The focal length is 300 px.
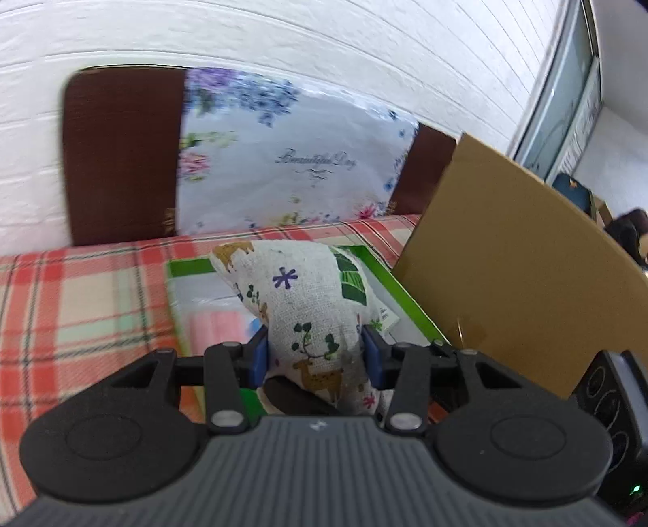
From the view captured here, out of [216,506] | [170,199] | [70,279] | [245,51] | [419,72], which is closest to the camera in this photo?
[216,506]

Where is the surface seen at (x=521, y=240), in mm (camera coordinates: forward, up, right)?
(255, 21, 209)

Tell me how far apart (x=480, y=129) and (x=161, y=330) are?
3.156 ft

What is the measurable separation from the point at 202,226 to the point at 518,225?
0.436m

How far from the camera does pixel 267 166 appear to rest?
452 millimetres

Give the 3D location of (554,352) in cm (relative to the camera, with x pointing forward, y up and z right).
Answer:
(21.4, -8.9, 23.0)

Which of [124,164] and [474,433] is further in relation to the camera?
[124,164]

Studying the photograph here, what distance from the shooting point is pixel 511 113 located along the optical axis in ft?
2.731

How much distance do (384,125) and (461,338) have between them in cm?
41.4

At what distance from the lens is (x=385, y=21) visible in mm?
399

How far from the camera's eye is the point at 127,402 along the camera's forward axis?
5.8 cm

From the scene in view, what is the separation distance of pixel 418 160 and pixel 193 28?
0.558m

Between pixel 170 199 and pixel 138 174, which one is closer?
pixel 138 174

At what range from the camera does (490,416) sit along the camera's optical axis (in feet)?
0.181

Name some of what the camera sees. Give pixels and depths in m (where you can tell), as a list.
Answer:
- floral pillow (291, 162): 0.473 m
- white fabric pouch (299, 292)
- red plaid cloth (81, 304): 0.273 m
- tall cardboard panel (506, 276): 0.272 m
- green-rimmed box (389, 280): 0.399 m
- brown headboard (121, 154): 0.313 m

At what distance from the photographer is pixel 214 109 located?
34.6cm

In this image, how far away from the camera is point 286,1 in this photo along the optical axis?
1.006 feet

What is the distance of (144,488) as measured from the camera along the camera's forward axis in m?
0.036
